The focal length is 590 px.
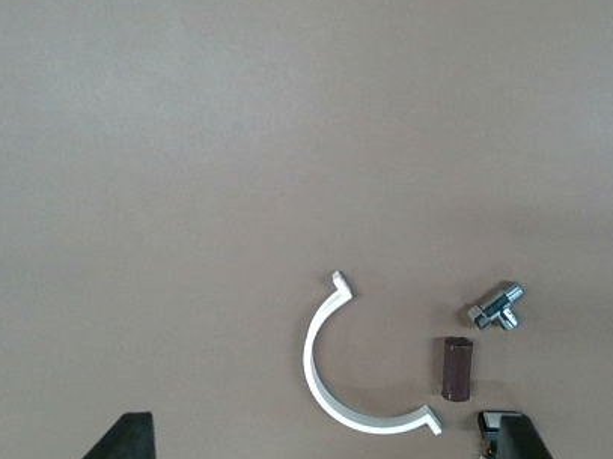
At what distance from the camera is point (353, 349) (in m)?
0.613

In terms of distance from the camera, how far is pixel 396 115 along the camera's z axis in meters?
0.574

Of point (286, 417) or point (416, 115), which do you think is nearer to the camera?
point (416, 115)

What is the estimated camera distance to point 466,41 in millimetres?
557

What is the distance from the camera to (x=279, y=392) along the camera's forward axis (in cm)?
62.7

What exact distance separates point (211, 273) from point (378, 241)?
6.90 inches

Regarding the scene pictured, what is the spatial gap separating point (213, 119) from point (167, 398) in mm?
298

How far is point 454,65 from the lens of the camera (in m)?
0.562

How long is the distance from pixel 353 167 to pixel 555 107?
0.210 m

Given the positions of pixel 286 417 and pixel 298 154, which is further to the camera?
pixel 286 417

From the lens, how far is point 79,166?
611mm

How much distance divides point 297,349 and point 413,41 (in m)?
0.335

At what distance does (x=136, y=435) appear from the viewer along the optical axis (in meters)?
0.149

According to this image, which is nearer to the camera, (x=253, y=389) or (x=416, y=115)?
(x=416, y=115)

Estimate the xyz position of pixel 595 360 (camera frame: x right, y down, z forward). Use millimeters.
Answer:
(307, 139, 590)

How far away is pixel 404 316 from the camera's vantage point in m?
0.602

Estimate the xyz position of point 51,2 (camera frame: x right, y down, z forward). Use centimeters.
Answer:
(-24.6, -22.1, 58.9)

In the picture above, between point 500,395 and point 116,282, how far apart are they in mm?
421

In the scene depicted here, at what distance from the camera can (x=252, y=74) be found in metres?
0.582

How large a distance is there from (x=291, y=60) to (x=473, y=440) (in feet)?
1.446

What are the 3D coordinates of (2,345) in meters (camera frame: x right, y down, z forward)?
(-0.319, 0.123, 0.647)
